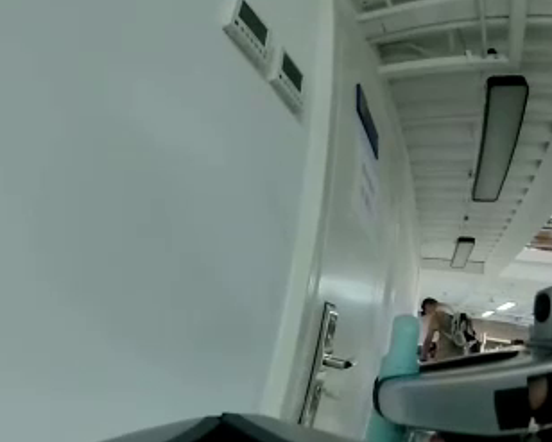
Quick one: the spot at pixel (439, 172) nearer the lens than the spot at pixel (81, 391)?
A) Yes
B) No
B)
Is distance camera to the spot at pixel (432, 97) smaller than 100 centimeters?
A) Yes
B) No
B)
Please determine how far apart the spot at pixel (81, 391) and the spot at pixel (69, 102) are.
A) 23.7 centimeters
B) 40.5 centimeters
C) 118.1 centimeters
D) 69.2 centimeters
A)
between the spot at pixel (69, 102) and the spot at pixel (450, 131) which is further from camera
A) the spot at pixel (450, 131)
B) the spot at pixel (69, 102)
A)
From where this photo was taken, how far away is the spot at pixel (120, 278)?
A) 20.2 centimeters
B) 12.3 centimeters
A)
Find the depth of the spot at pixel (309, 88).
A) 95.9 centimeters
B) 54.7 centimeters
B)
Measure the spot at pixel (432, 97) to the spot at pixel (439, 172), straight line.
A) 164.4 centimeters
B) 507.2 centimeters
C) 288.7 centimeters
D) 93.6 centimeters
D)
